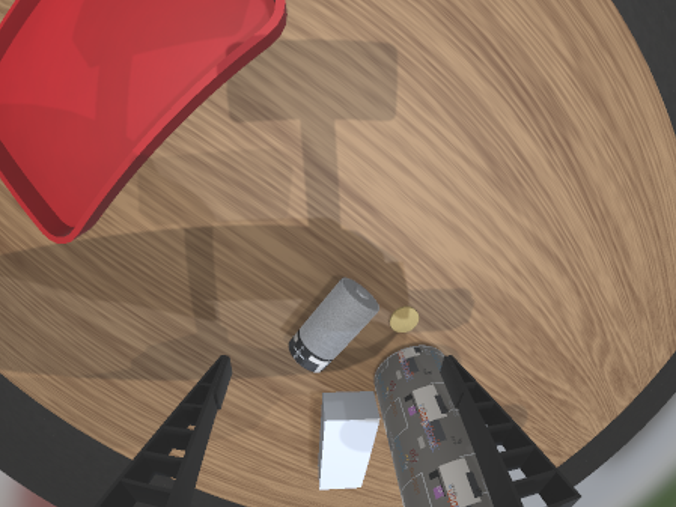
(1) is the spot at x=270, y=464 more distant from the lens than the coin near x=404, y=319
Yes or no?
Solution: yes
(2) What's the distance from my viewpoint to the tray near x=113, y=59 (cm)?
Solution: 11.8 centimeters
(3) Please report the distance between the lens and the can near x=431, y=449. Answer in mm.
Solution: 132 millimeters
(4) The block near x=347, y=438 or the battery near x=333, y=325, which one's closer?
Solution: the battery
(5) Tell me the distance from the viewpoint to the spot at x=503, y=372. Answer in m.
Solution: 0.228 meters
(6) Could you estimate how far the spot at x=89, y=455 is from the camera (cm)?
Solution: 145.2 centimeters
